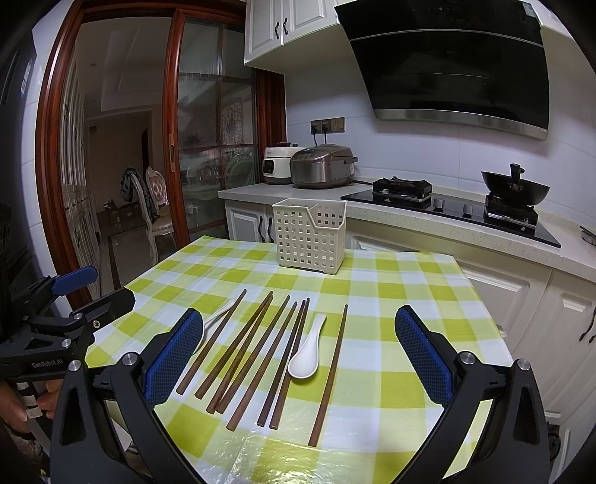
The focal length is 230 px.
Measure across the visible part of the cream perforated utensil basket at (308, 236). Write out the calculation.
True span: about 16.6 cm
Opposite edges: (306, 269), (310, 199)
Span in the image = sqrt((310 - 306)^2 + (269 - 199)^2) = 70 px
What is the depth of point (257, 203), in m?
1.07
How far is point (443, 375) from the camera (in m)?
0.06
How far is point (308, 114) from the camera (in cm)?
136.7
